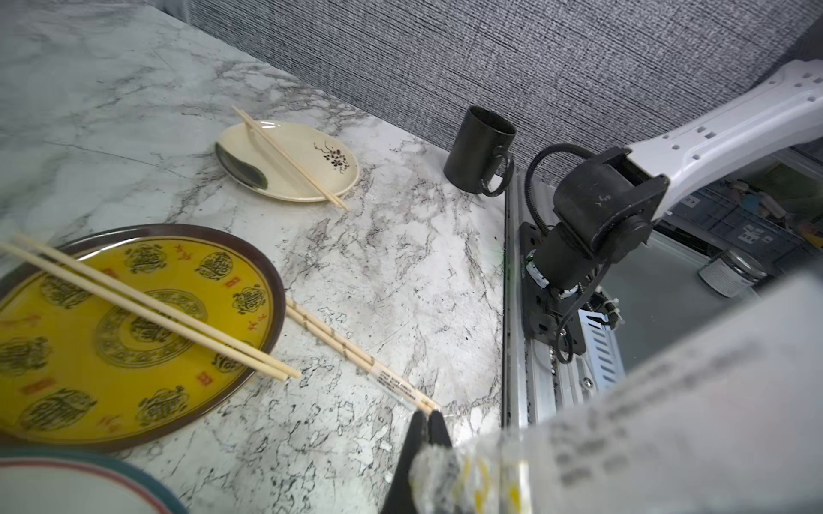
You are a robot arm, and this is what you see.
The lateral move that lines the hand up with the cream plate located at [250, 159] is 18.9 cm to the left.
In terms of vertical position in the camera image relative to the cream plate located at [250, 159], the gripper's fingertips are further down.
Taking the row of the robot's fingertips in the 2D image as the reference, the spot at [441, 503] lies below it.
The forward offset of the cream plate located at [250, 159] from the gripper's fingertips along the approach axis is 26.9 cm.
